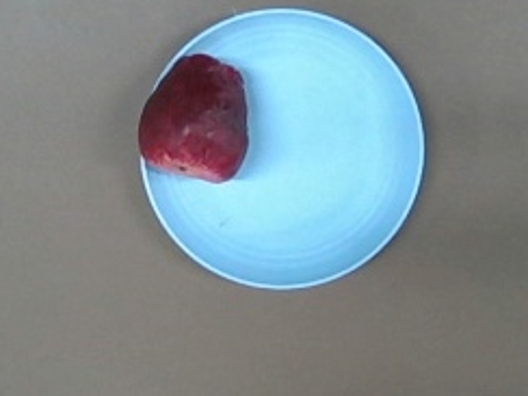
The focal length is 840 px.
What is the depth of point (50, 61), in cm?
60.7
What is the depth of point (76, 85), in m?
0.61
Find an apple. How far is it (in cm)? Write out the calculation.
Position in the image: (195, 120)
Edge pixels: (185, 174), (210, 58)
Apparent span = sqrt((210 - 185)^2 + (174 - 58)^2) = 119 px
Actual span: about 8.0 cm
Distance from the camera = focal length * actual span / apparent span = 840 * 8.0 / 119 = 56.5 cm
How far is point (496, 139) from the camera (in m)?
0.61
